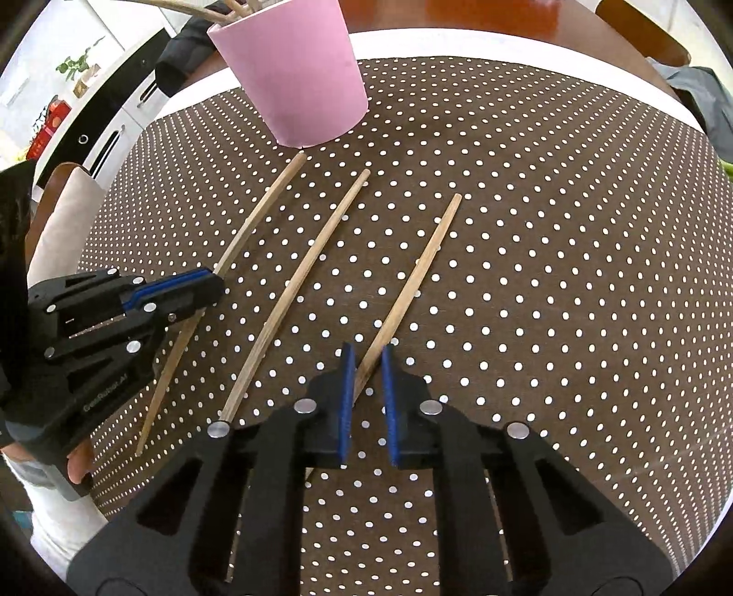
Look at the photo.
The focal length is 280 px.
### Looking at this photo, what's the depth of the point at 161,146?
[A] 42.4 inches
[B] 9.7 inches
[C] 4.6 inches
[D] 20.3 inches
[B] 9.7 inches

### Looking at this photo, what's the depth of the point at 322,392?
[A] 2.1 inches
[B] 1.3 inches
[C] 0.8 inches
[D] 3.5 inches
[D] 3.5 inches

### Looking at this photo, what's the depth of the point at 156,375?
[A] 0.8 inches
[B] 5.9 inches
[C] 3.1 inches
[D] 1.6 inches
[B] 5.9 inches

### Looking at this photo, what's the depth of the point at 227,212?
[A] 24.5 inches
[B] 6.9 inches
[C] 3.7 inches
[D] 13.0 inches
[B] 6.9 inches

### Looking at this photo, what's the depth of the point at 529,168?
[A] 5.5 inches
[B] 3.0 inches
[A] 5.5 inches

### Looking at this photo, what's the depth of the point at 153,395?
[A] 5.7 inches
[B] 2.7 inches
[A] 5.7 inches

